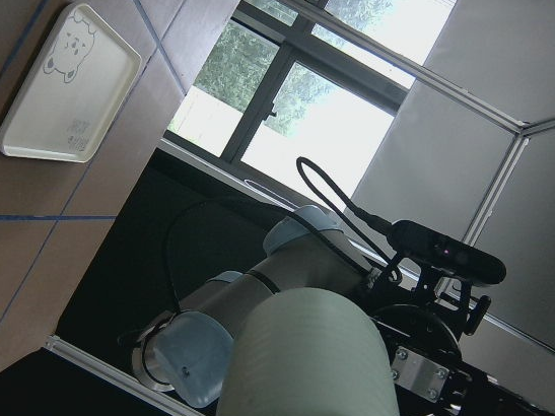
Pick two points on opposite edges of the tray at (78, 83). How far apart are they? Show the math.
Physical span ≈ 22.4 cm
Edges: (37, 158), (108, 26)
Span in pixels = √((108 − 37)² + (158 − 26)²) = 150 px
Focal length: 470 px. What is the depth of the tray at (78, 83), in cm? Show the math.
Distance from the camera = focal length × physical span / span in pixels = 470 × 22.4 / 150 = 70.2 cm
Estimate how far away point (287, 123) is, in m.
2.696
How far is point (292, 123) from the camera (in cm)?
269.6
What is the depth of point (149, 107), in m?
1.091
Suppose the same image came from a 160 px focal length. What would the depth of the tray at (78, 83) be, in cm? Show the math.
Distance from the camera = focal length × physical span / span in pixels = 160 × 22.4 / 150 = 23.9 cm
